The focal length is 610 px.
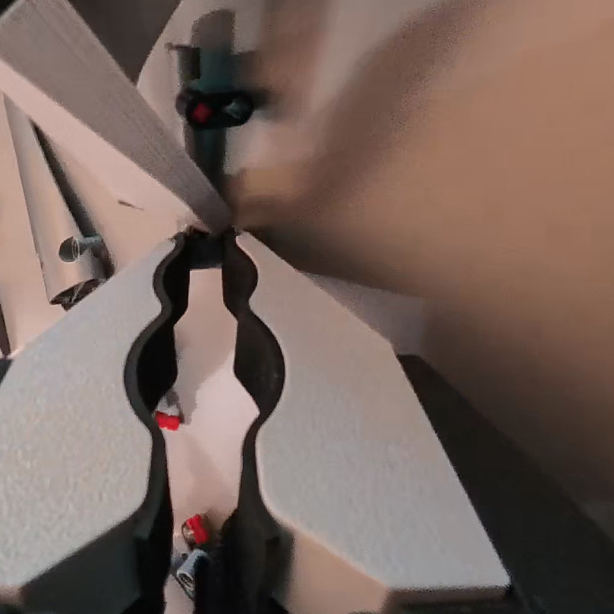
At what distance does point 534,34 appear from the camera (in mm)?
99

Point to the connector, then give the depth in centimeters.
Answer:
(213,110), 13.3 centimeters

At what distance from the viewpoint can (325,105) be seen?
12.5 centimetres

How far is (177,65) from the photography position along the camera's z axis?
14.2cm

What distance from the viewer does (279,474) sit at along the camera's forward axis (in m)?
0.076
